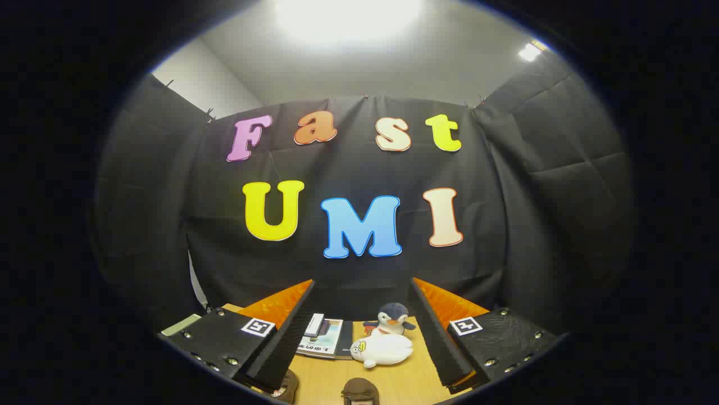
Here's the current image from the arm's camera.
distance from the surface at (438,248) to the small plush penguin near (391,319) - 17.5in
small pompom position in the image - small pompom not found
